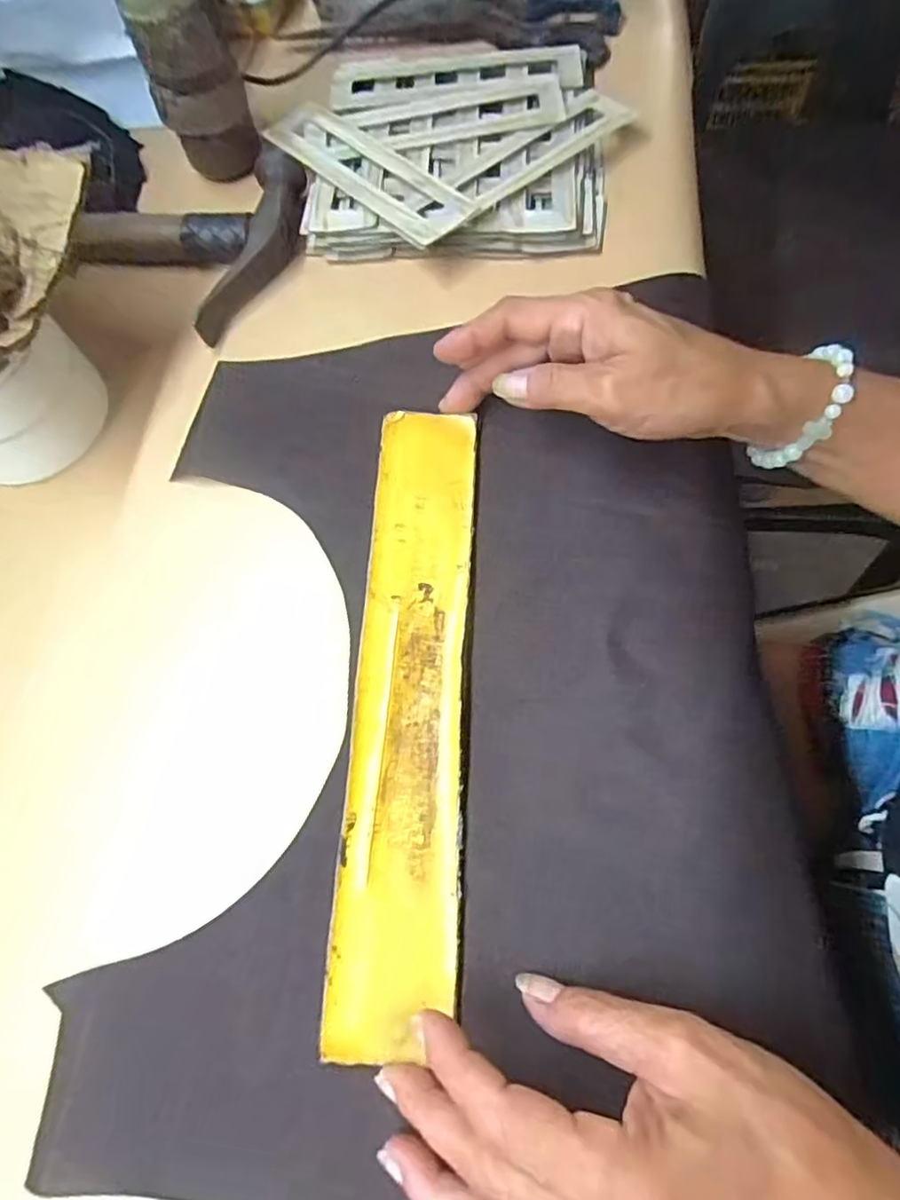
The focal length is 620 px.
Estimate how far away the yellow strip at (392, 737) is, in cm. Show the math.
Opposite edges: (442, 416), (384, 1067)
Real span ~ 27.7 cm
Span in pixels = sqrt((442 - 384)**2 + (1067 - 416)**2) = 654 px
Depth = focal length * real span / span in pixels = 620 * 27.7 / 654 = 26.3 cm
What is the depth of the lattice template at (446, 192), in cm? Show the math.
Opposite edges: (267, 140), (634, 119)
Real span ~ 22.0 cm
Span in pixels = sqrt((634 - 267)**2 + (140 - 119)**2) = 368 px
Depth = focal length * real span / span in pixels = 620 * 22.0 / 368 = 37.1 cm
